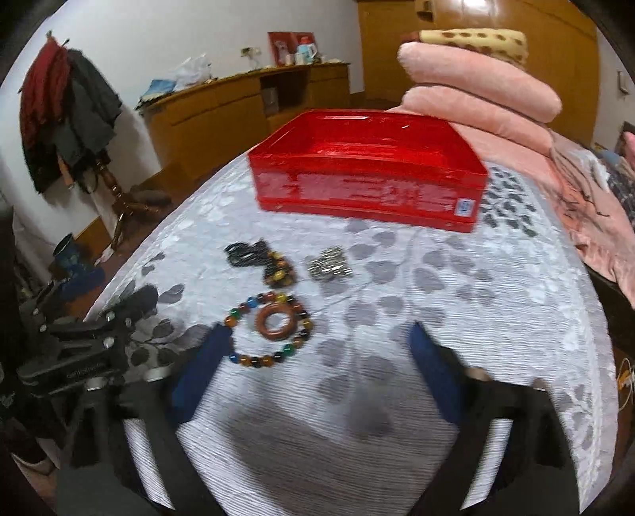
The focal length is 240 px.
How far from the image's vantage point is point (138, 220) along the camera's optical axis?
1.234 m

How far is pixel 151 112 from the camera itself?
109.8cm

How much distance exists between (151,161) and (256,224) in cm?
181.8

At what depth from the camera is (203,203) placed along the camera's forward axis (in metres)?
0.300

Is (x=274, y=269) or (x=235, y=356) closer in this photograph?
(x=235, y=356)

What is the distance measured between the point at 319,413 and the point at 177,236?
245mm

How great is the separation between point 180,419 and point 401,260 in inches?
7.58

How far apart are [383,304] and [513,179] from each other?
35.1cm

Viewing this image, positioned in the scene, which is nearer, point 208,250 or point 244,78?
point 208,250

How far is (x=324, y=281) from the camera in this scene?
0.634ft

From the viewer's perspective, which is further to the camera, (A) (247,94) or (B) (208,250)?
(A) (247,94)

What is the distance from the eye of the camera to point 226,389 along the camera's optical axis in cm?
13.4

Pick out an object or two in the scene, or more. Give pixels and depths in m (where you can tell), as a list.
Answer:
- red tin box (369, 191): 0.218 m
- multicoloured glass-bead bracelet (289, 349)

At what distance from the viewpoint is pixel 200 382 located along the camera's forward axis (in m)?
0.082

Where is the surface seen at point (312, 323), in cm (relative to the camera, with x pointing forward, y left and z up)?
(16.7, 0.4, -4.4)

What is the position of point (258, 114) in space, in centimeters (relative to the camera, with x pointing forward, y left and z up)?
(154.8, 44.5, 108.7)

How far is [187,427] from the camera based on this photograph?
4.46 inches

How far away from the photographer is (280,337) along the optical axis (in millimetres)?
158
